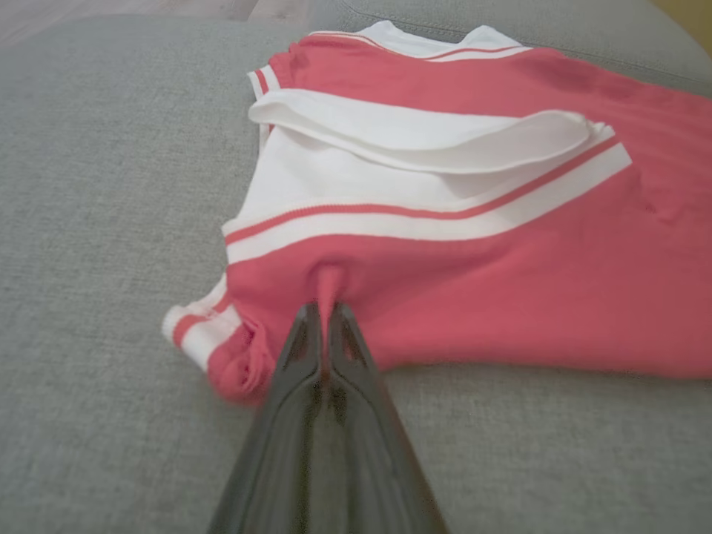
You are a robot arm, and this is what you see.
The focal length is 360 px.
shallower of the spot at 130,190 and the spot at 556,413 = the spot at 556,413
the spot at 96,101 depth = 172 millimetres
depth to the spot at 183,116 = 170 millimetres
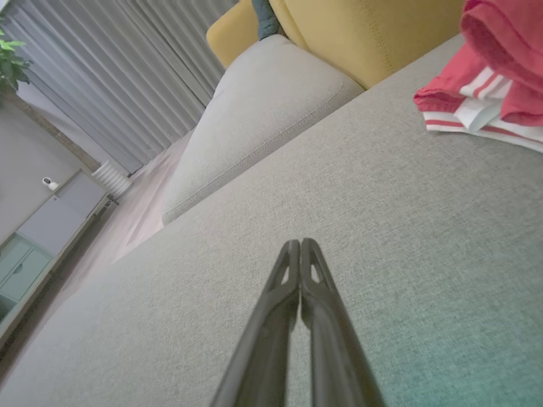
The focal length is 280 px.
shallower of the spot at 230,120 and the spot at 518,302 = the spot at 518,302
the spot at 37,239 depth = 2206 millimetres
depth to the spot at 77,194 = 2768 millimetres
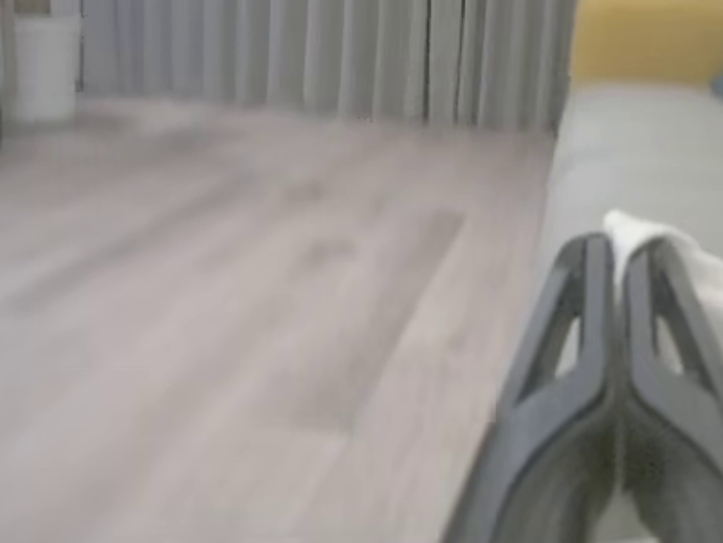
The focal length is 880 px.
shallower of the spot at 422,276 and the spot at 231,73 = the spot at 422,276
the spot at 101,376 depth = 1533 millimetres
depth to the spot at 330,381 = 1501 millimetres
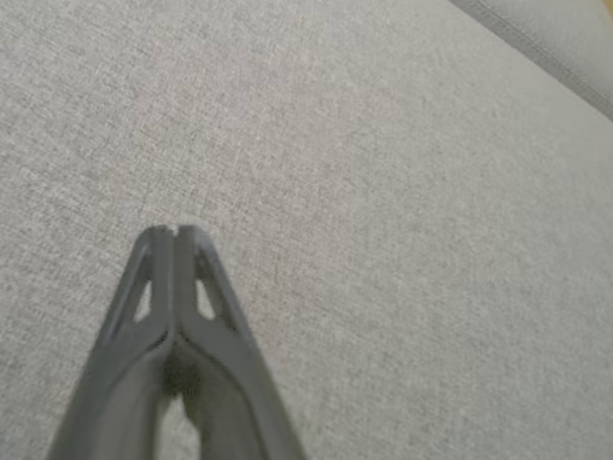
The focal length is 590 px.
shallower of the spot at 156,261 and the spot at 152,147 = the spot at 156,261
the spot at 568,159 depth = 353 millimetres
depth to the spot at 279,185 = 199 millimetres
